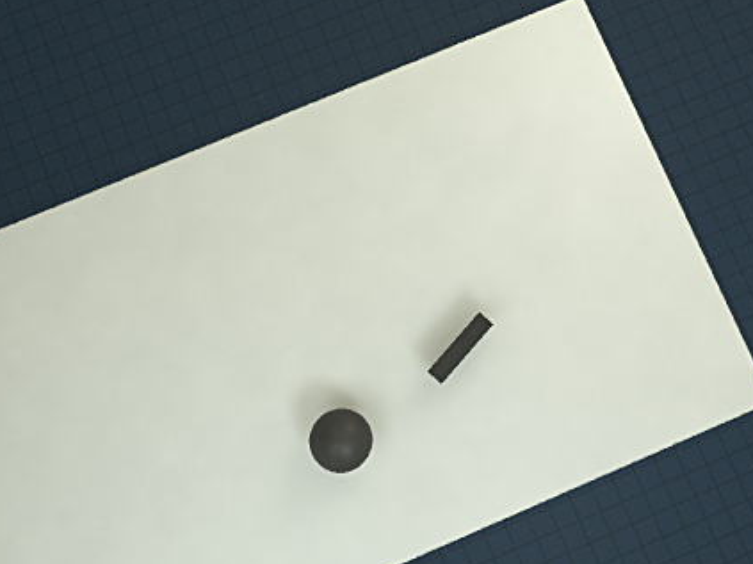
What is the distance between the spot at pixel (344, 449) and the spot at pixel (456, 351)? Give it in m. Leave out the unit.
0.15
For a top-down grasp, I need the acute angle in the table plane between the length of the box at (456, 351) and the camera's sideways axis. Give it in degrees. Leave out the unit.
48
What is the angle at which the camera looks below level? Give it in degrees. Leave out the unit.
83
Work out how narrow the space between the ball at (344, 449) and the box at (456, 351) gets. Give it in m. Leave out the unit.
0.08
